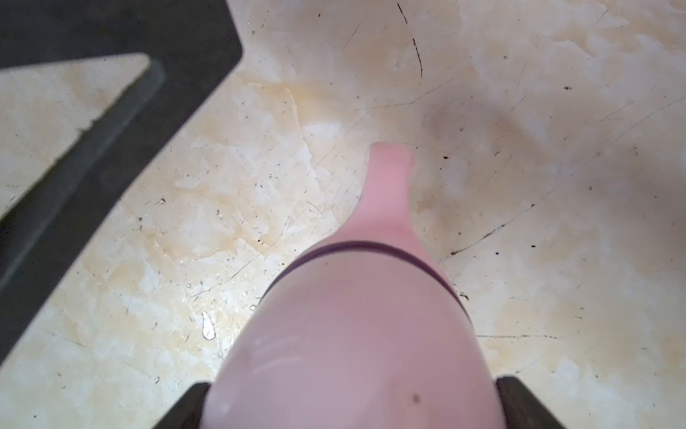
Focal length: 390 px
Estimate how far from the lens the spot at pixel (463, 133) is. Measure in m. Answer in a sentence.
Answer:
Along the camera's viewing axis, the spot at pixel (463, 133) is 0.241 m out.
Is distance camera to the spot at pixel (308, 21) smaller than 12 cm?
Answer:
No
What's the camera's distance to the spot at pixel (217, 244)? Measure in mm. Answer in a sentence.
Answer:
The distance from the camera to the spot at pixel (217, 244) is 259 mm.
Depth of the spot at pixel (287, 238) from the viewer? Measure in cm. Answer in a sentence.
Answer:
In camera coordinates, the spot at pixel (287, 238) has a depth of 25.4 cm.
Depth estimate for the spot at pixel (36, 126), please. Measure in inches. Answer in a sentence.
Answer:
The spot at pixel (36, 126) appears at a camera distance of 10.8 in.
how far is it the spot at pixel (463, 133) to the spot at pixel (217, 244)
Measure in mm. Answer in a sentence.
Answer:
The direct distance between the spot at pixel (463, 133) and the spot at pixel (217, 244) works out to 173 mm.
